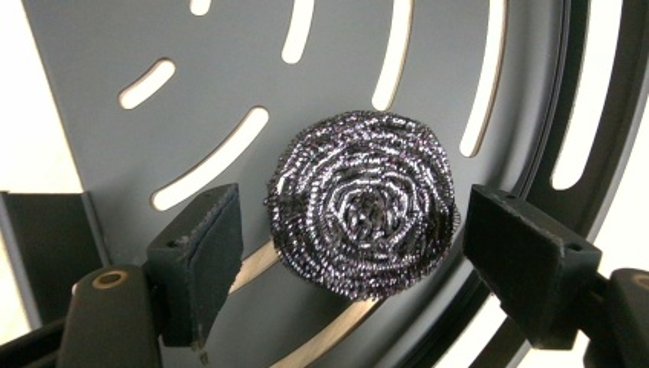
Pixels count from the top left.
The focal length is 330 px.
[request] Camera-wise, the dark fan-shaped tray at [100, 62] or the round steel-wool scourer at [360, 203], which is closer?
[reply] round steel-wool scourer
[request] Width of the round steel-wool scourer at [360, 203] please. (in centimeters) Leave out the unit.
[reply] 5.5
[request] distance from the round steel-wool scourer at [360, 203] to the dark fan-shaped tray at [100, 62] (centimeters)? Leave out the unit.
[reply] 11.7
